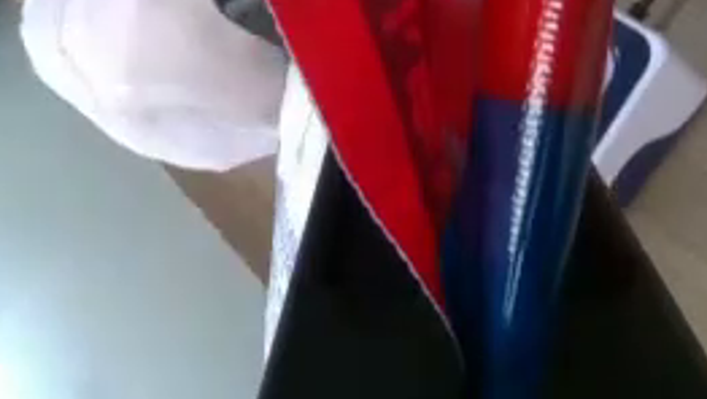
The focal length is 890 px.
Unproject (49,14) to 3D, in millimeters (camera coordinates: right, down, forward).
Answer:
(-164, -101, 468)

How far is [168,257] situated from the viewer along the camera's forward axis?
5.182ft

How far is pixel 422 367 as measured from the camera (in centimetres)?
7.3

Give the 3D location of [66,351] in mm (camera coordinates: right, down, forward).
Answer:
(-531, 277, 1677)

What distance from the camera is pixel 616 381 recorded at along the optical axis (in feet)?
0.235

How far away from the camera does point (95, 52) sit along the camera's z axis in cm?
48.5

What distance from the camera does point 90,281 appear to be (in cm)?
167.8

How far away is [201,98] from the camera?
1.610 feet

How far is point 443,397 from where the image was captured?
0.235ft

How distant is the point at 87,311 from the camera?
1.667 meters

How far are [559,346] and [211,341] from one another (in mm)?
1458

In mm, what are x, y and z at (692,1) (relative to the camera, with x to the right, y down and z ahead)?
(158, -93, 400)

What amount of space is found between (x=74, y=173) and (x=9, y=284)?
26.2 cm

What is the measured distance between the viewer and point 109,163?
1707 mm
